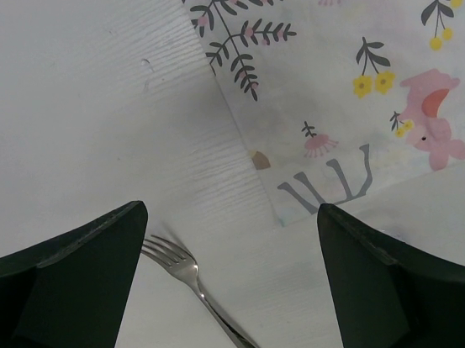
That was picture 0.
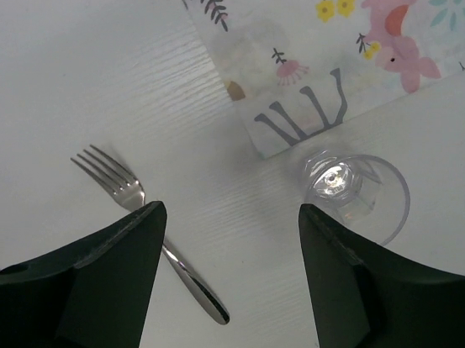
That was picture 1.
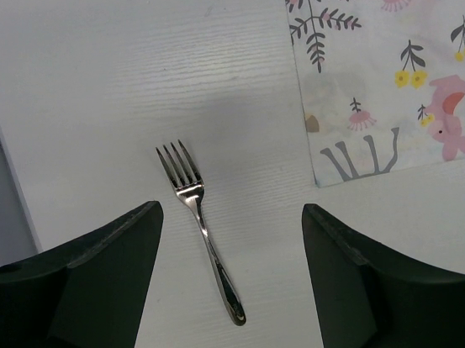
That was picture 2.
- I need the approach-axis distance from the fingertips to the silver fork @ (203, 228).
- 6.6 cm
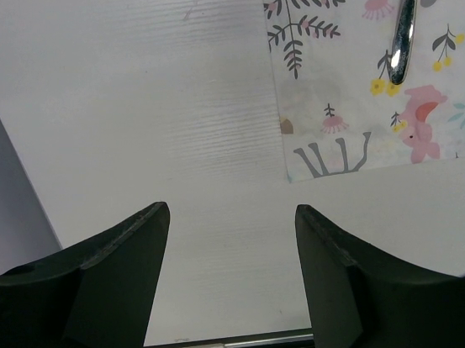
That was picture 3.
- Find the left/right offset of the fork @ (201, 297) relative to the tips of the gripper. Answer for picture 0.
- left 3.2 cm
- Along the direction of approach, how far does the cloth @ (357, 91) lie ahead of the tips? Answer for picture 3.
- 15.5 cm
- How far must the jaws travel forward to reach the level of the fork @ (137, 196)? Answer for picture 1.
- 7.4 cm
